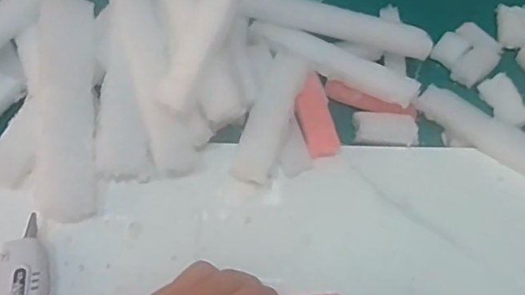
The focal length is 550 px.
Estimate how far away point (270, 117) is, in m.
0.482
